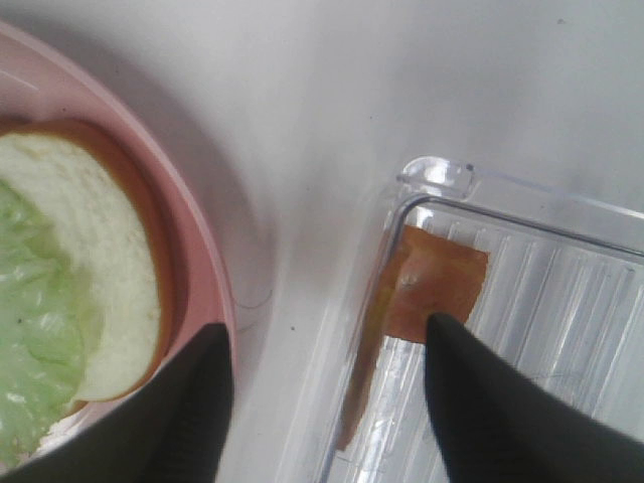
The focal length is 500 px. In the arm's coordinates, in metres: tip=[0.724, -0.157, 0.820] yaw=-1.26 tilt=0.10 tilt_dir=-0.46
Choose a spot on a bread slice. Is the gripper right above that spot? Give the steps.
Bread slice: at (63, 165)
Where the gripper would land: (303, 248)
Offset right in the image ~ -0.075 m
Offset up in the image ~ 0.036 m
Image right, in the arm's axes = (cos(yaw), sin(yaw)) = (cos(-1.26), sin(-1.26)) = (0.306, -0.952)
Image up, in the arm's axes = (-sin(yaw), cos(yaw)) = (0.952, 0.306)
Move = offset right * image right + offset up * image up = -0.075 * (0.306, -0.952) + 0.036 * (0.952, 0.306) = (0.011, 0.082) m
Target = tip + move = (0.724, -0.157) + (0.011, 0.082) = (0.735, -0.075) m
Distance to move = sqrt(0.011**2 + 0.082**2) = 0.083 m
Lined up (within 0.02 m)? 0.083 >= 0.02, so no
